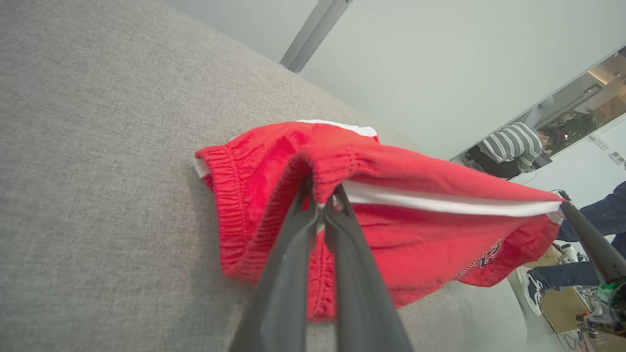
From the camera, how far is pixel x=102, y=149, in centimetres?
14.1
Is pixel x=123, y=236 nearer to the camera than pixel x=86, y=103, or the other way round?
pixel x=123, y=236
Which of these is closer to the viewer: pixel x=90, y=221 or pixel x=173, y=206?
pixel x=90, y=221
Find the depth of pixel x=140, y=208. Measure in centimetres.
13.7
camera to pixel x=205, y=248 distance pls
Measure in centimetres.
14.7
